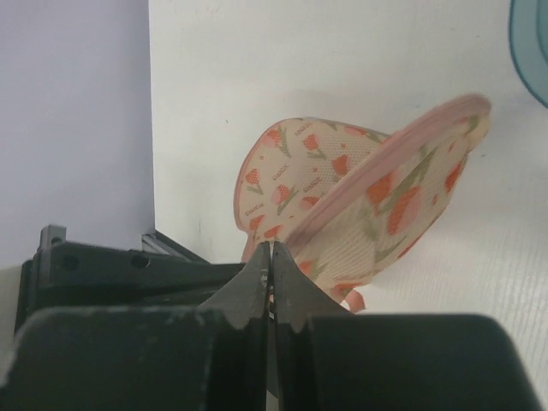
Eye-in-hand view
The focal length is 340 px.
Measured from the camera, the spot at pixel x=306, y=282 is 3.8 inches away.
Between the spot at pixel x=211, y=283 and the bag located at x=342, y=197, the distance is 3.4 inches.
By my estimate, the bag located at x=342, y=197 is 6.0 inches from the camera.
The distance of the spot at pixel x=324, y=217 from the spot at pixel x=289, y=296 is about 2.9 inches.
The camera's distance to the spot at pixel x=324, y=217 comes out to 6.0 inches.
